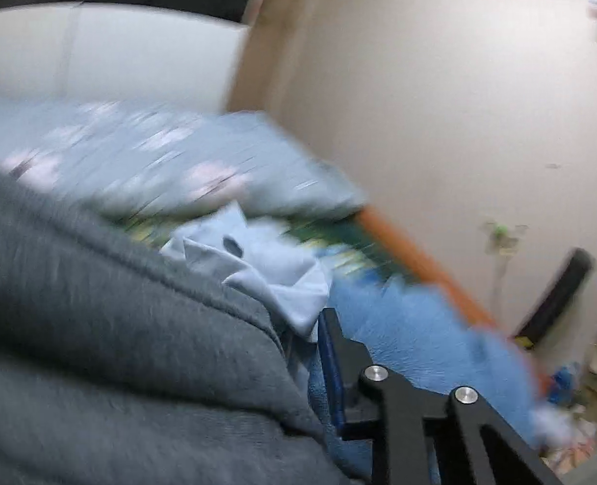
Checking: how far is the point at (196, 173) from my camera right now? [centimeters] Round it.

63

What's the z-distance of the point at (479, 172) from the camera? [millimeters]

1492

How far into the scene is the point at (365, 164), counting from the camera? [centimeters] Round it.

223

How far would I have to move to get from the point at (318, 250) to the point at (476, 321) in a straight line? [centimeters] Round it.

41

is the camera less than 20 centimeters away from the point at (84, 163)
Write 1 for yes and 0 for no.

0

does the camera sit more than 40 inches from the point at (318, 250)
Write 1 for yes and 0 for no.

0

